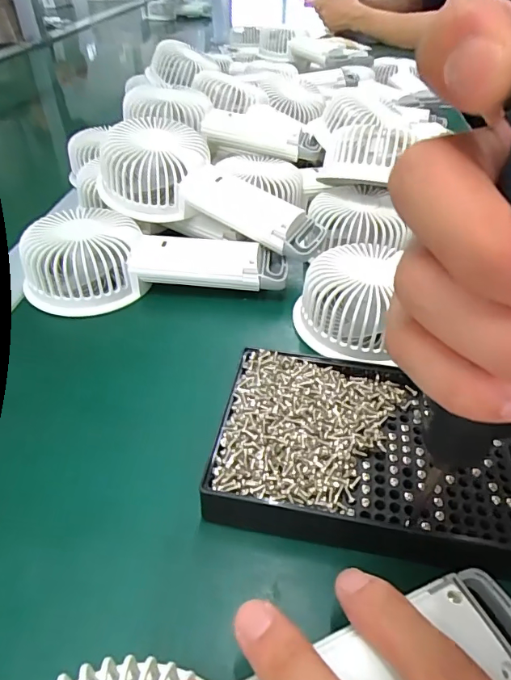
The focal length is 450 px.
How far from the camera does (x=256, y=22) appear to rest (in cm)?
208.7

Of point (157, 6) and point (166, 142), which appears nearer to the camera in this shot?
point (166, 142)

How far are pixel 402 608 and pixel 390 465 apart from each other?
2.81 inches

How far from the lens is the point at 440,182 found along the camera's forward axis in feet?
0.329

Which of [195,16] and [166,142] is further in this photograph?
[195,16]

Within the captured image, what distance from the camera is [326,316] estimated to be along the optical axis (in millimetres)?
271

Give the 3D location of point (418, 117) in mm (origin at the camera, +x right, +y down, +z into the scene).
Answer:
(194, -266, 539)

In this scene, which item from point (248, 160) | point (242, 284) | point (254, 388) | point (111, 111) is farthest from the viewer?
point (111, 111)

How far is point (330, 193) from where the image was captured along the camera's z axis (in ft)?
1.157

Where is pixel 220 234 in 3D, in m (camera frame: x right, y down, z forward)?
(-0.026, -0.079, 0.340)

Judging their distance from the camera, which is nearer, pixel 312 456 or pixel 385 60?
pixel 312 456

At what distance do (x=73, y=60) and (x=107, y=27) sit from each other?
0.534ft

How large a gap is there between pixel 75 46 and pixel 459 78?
1695 mm

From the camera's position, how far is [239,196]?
0.323 metres

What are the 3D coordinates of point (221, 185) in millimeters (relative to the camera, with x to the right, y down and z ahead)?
(-25, -111, 323)

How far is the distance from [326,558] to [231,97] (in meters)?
0.427

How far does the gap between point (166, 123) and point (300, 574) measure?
0.326m

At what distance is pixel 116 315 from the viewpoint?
0.303 meters

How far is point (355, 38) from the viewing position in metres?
0.990

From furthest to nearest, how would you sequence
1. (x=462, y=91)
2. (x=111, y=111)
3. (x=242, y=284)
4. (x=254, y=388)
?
1. (x=111, y=111)
2. (x=242, y=284)
3. (x=254, y=388)
4. (x=462, y=91)

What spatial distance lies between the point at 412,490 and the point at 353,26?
1136 millimetres

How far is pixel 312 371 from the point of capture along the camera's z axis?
236mm

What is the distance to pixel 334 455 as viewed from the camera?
202 mm
